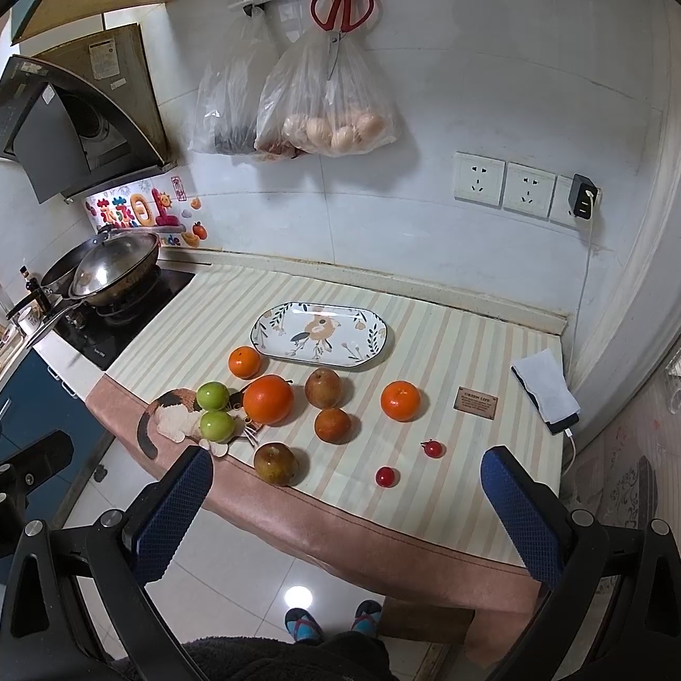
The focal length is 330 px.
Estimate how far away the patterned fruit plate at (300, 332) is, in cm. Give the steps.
Physical size ≈ 27.7 cm
Opposite edges: (253, 327), (385, 341)
Size in pixels = √((385 − 253)² + (341 − 327)²) = 133 px
Depth = focal length × physical size / size in pixels = 330 × 27.7 / 133 = 68.7 cm
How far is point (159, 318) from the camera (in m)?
0.778
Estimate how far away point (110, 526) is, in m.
0.063
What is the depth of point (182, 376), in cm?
63.5
